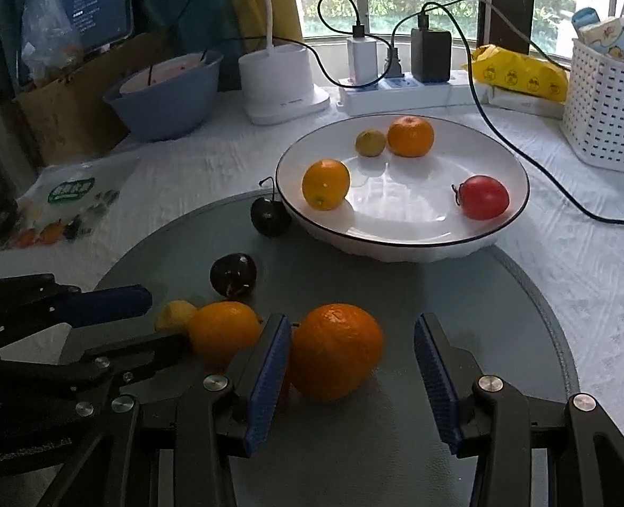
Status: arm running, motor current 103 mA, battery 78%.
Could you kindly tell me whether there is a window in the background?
Yes, part of a window can be seen in the background.

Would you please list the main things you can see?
Assorted fruit, plates, a basket, a bowl, cables, chargers, gripper jaws

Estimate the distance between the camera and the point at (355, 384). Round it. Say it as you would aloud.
twelve centimetres

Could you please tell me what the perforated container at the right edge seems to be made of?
It seems to be made of plastic.

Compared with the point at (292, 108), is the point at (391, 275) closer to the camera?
yes

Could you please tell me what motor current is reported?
103 mA

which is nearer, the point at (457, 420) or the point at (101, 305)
the point at (457, 420)

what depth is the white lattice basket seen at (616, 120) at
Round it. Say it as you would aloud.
eighteen centimetres

